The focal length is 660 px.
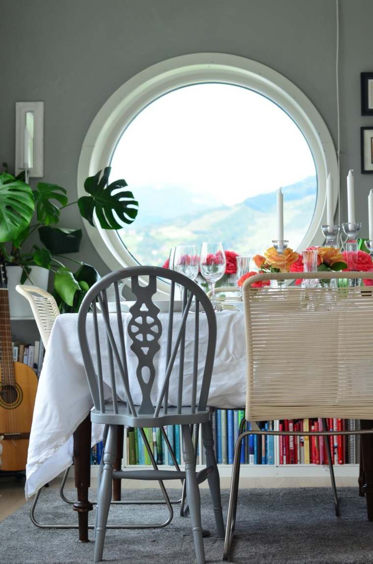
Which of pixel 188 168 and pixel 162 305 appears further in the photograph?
pixel 188 168

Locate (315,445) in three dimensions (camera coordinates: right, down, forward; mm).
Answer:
(647, 815, 3326)

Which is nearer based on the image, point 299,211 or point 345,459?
point 345,459

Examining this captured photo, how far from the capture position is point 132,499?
2.84 meters

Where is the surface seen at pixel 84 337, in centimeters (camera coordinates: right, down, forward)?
(-28, 15, 182)

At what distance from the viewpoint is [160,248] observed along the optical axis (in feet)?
12.9

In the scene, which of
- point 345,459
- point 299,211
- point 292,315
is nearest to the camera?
point 292,315

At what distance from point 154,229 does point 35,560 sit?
231 cm

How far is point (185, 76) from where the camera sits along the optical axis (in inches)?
153

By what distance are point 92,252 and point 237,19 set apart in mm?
1575

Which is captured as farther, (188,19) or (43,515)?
(188,19)

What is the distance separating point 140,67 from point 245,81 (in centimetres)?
61

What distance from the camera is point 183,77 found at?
388 centimetres

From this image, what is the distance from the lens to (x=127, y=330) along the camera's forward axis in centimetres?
182

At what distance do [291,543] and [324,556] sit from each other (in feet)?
0.52

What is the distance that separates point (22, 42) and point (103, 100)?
587mm

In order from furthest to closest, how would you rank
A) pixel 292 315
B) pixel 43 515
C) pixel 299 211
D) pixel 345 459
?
pixel 299 211 > pixel 345 459 > pixel 43 515 > pixel 292 315

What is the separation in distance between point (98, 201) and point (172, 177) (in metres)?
0.61

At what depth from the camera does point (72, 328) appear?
6.57ft

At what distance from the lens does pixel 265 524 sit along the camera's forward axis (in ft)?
7.66

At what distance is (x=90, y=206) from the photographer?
139 inches

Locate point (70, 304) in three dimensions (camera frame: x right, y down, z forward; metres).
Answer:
(-0.58, 0.11, 3.32)

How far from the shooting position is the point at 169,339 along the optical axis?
5.88ft
